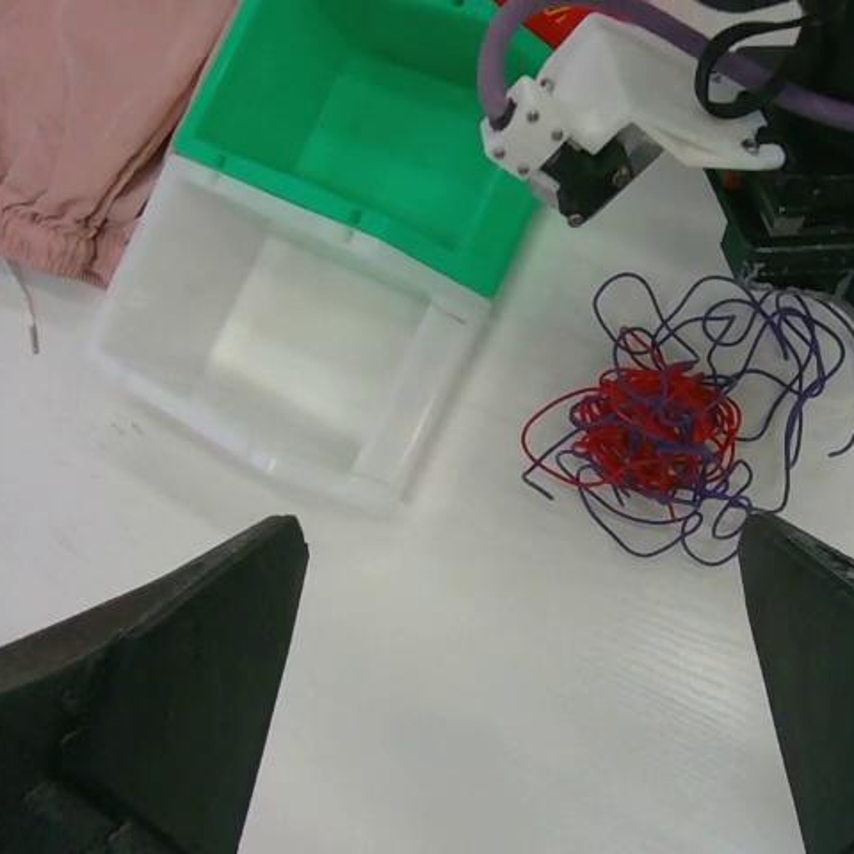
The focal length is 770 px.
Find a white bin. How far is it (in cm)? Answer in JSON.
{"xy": [283, 333], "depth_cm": 45.4}
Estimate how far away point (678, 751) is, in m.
0.36
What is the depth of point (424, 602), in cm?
40.6
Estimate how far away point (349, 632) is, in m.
0.42
